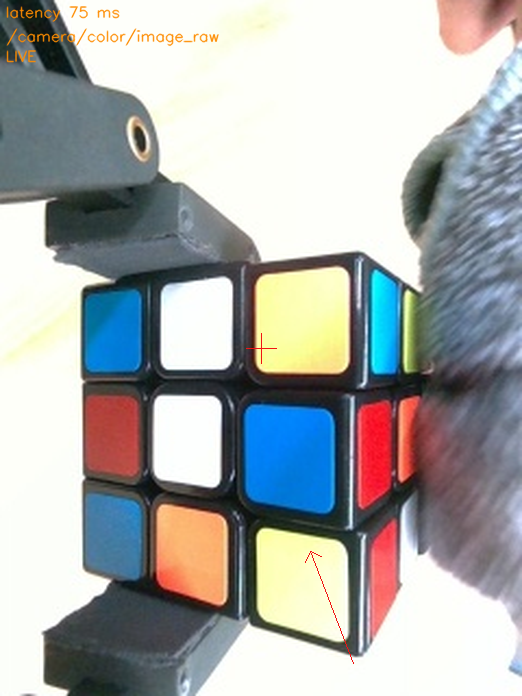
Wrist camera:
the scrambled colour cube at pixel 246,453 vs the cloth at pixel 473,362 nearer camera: the scrambled colour cube
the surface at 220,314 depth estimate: 7.7 cm
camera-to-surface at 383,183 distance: 27.7 cm
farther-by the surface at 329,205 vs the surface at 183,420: 17.1 cm
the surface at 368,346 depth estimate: 6.6 cm
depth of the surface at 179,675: 6.3 cm
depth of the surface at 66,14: 16.8 cm
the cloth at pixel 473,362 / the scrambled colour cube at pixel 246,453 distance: 5.1 cm
